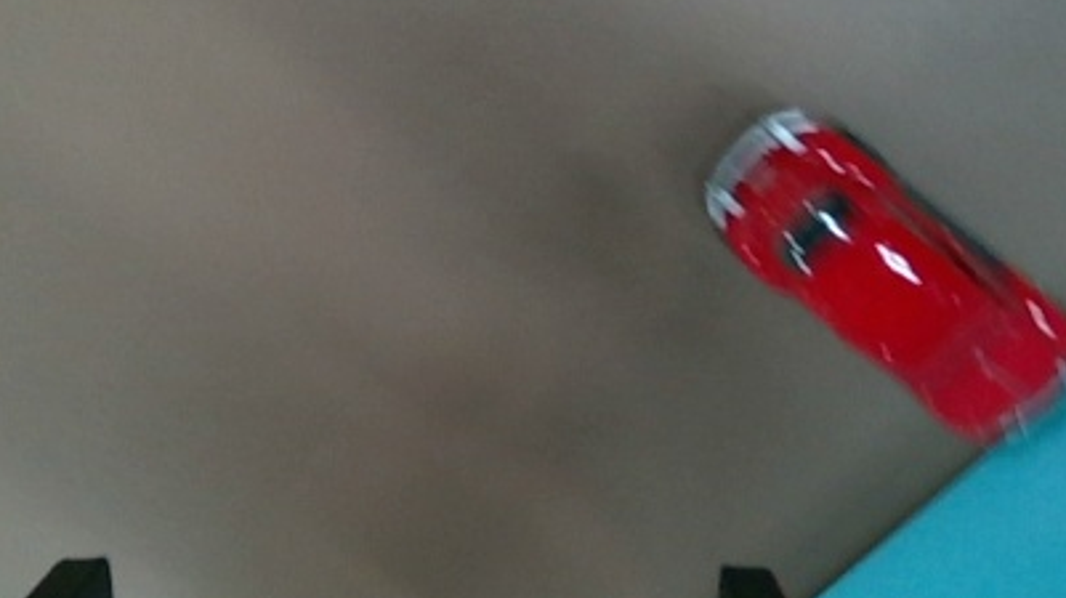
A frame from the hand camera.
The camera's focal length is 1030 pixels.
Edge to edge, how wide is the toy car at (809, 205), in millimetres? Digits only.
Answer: 44
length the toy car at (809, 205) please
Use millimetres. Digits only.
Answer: 118
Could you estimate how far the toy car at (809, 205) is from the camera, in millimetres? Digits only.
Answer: 280
